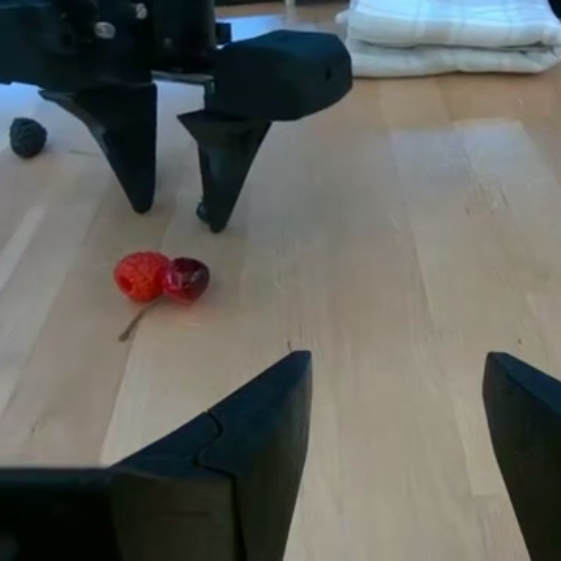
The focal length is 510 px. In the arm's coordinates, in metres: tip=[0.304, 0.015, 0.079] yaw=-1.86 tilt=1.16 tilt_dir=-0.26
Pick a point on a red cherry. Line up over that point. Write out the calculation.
Red cherry: at (186, 278)
Where the gripper would land: (401, 531)
Error right in the picture ≈ -0.095 m
Error up in the picture ≈ 0.109 m
Picture right, in the arm's axes = (cos(yaw), sin(yaw)) = (cos(-1.86), sin(-1.86)) = (-0.285, -0.958)
Picture up, in the arm's axes = (-sin(yaw), cos(yaw)) = (0.958, -0.285)
Move = error right · picture right + error up · picture up = -0.095 · (-0.285, -0.958) + 0.109 · (0.958, -0.285) = (0.131, 0.060) m
Goal = tip + move = (0.304, 0.015) + (0.131, 0.060) = (0.435, 0.075) m
Distance to move = √(0.131² + 0.060²) = 0.144 m
Lined up to begin with (within 0.02 m)? 0.144 ≥ 0.02, so no
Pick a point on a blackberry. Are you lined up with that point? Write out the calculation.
Blackberry: at (27, 133)
Where the gripper would land: (401, 531)
Error right in the picture ≈ -0.242 m
Error up in the picture ≈ 0.257 m
Picture right, in the arm's axes = (cos(yaw), sin(yaw)) = (cos(-1.86), sin(-1.86)) = (-0.285, -0.958)
Picture up, in the arm's axes = (-sin(yaw), cos(yaw)) = (0.958, -0.285)
Move = error right · picture right + error up · picture up = -0.242 · (-0.285, -0.958) + 0.257 · (0.958, -0.285) = (0.315, 0.159) m
Goal = tip + move = (0.304, 0.015) + (0.315, 0.159) = (0.619, 0.174) m
Distance to move = √(0.315² + 0.159²) = 0.353 m
Lined up (within 0.02 m)? 0.353 ≥ 0.02, so no
